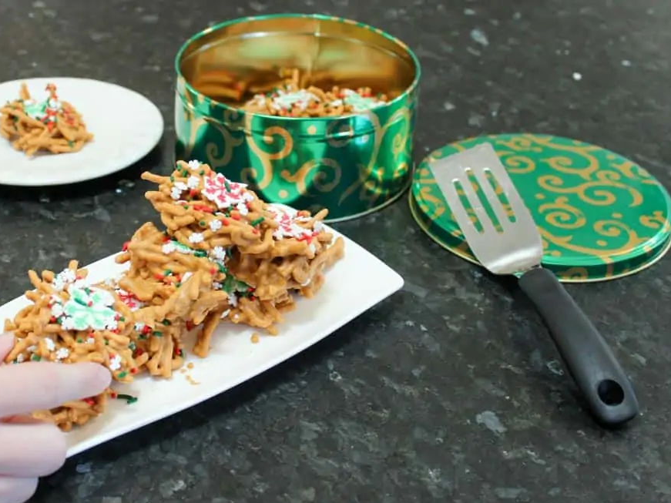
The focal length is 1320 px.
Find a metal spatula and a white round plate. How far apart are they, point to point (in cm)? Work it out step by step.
Metal spatula: at (534, 280), depth: about 80.2 cm
White round plate: at (13, 168), depth: about 91.8 cm
Gap across the image: about 35.1 cm
Depth gap = 91.8 - 80.2 = 11.6 cm
Straight-line distance = sqrt(gap across the image^2 + depth gap^2) = sqrt(35.1^2 + 11.6^2) = 37.0 cm
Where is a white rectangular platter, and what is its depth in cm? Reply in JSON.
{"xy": [226, 346], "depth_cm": 77.1}
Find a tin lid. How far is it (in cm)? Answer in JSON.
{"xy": [566, 205], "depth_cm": 90.7}
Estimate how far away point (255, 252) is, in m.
0.753
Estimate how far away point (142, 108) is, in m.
1.000
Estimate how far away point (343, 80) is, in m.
1.006
